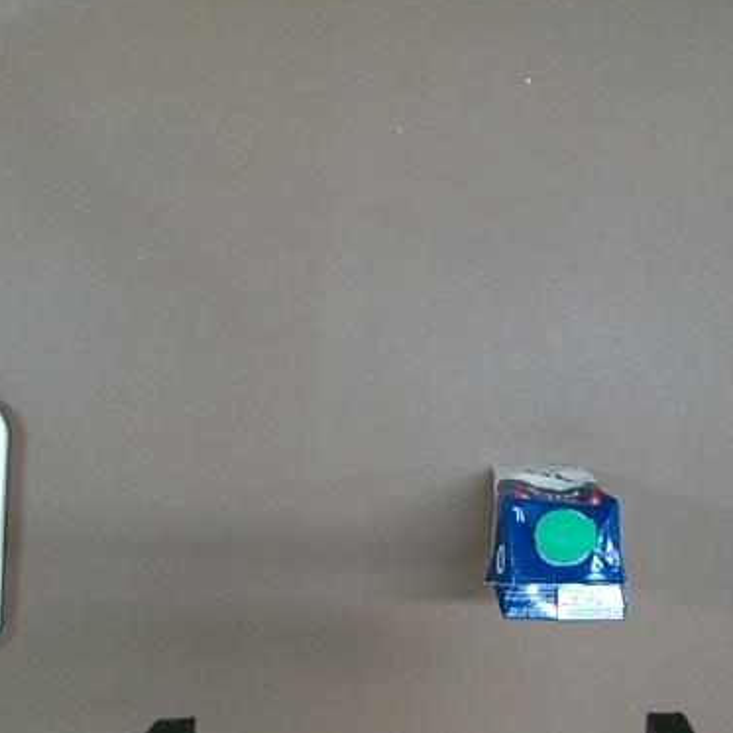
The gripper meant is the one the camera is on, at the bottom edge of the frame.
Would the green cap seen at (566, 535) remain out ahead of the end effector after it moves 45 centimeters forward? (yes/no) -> No
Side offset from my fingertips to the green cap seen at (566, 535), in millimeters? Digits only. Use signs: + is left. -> -68
